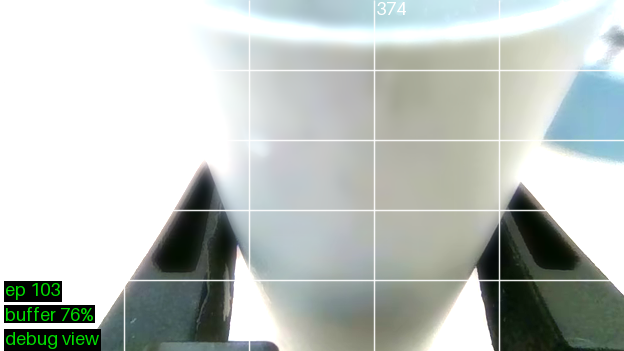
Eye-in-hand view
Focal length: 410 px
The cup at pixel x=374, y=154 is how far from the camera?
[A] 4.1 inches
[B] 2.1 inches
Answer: [B] 2.1 inches
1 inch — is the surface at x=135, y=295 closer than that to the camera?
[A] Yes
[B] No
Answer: [B] No
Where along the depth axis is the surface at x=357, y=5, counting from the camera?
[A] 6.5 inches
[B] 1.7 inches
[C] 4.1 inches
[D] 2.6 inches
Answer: [C] 4.1 inches
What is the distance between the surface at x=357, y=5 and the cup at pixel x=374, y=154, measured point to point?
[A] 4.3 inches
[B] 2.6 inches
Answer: [B] 2.6 inches
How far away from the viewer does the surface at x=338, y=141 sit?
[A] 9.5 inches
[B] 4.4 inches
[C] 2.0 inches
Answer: [C] 2.0 inches
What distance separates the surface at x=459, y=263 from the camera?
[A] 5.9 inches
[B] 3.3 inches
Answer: [B] 3.3 inches
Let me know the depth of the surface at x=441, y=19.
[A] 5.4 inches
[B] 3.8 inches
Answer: [B] 3.8 inches
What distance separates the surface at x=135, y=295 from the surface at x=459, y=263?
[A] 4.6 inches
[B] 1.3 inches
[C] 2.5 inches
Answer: [C] 2.5 inches
